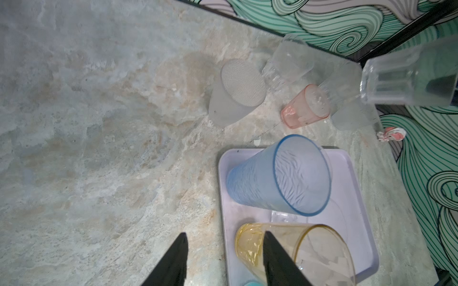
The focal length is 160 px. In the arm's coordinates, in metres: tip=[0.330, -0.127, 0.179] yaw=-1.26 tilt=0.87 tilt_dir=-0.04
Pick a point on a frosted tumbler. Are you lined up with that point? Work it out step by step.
Frosted tumbler: at (228, 96)
Going straight down, the gripper lands at: (181, 219)
Gap right in the picture: about 0.037 m
Gap up in the picture: about 0.151 m
Picture right, in the arm's axes = (cos(yaw), sin(yaw)) = (cos(-1.26), sin(-1.26)) = (0.306, -0.952)
Picture up, in the arm's axes = (-sin(yaw), cos(yaw)) = (0.952, 0.306)
Move = gap right * picture right + gap up * picture up = 0.037 * (0.306, -0.952) + 0.151 * (0.952, 0.306) = (0.155, 0.011) m
Target = tip + move = (0.330, -0.127) + (0.155, 0.011) = (0.485, -0.116) m
Length of the move = sqrt(0.155^2 + 0.011^2) = 0.155 m
Lined up (within 0.02 m)? 0.155 >= 0.02, so no
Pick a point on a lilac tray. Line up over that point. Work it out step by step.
Lilac tray: at (344, 215)
Going straight down, the gripper lands at: (181, 219)
Gap right in the picture: about 0.378 m
Gap up in the picture: about -0.003 m
Picture right, in the arm's axes = (cos(yaw), sin(yaw)) = (cos(-1.26), sin(-1.26)) = (0.306, -0.952)
Picture up, in the arm's axes = (-sin(yaw), cos(yaw)) = (0.952, 0.306)
Move = gap right * picture right + gap up * picture up = 0.378 * (0.306, -0.952) + (-0.003) * (0.952, 0.306) = (0.113, -0.361) m
Target = tip + move = (0.330, -0.127) + (0.113, -0.361) = (0.443, -0.488) m
Length of the move = sqrt(0.113^2 + (-0.361)^2) = 0.378 m
Already lined up (within 0.02 m)? 0.378 >= 0.02, so no
